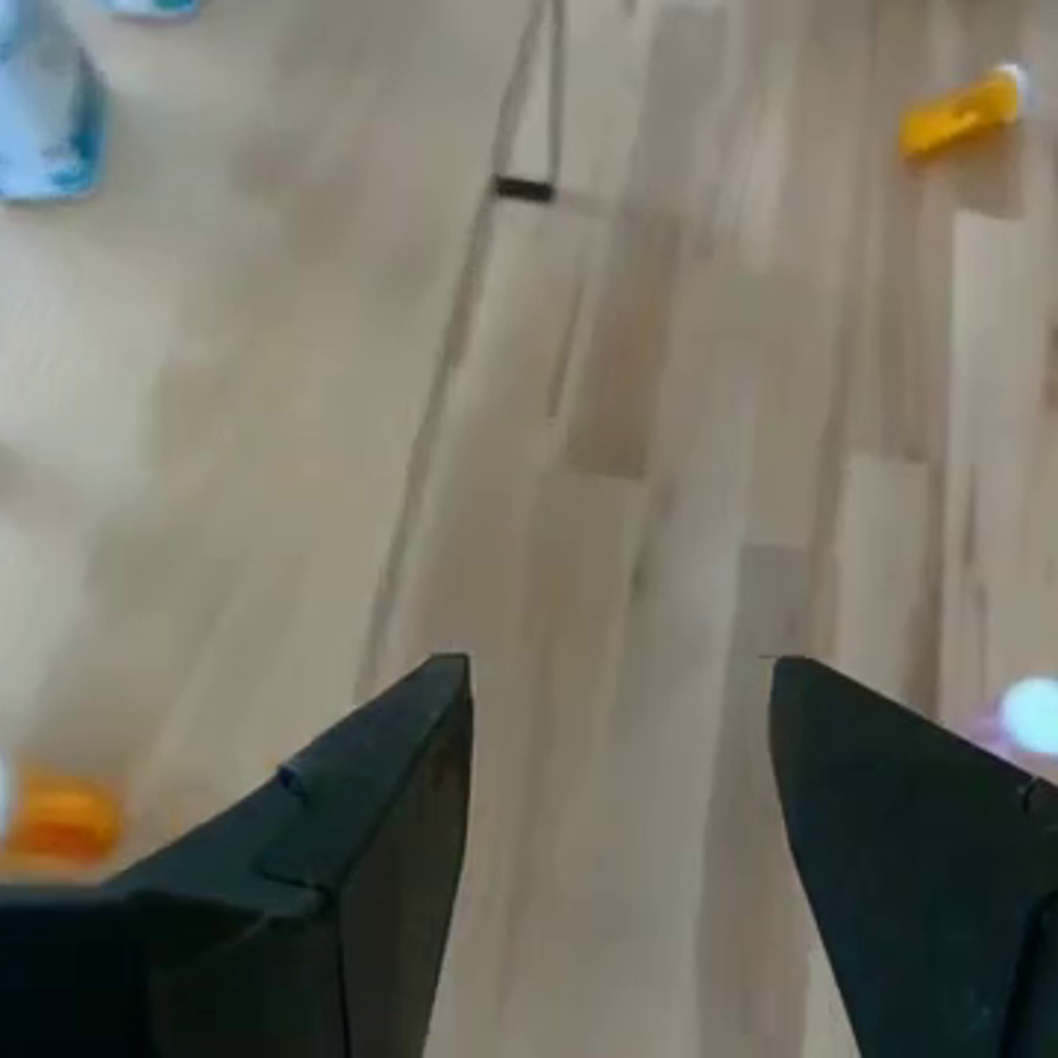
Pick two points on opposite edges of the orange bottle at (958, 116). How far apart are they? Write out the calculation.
True span ~ 6.7 cm
Edge pixels: (901, 143), (1026, 85)
Span in pixels = sqrt((1026 - 901)**2 + (143 - 85)**2) = 138 px
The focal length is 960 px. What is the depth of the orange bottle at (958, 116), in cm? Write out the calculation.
Depth = focal length * true span / span in pixels = 960 * 6.7 / 138 = 46.6 cm
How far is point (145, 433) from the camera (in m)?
0.26
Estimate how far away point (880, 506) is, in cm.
41.9
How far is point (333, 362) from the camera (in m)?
0.27
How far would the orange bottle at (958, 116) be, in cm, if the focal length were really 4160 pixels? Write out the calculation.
Depth = focal length * true span / span in pixels = 4160 * 6.7 / 138 = 202.0 cm
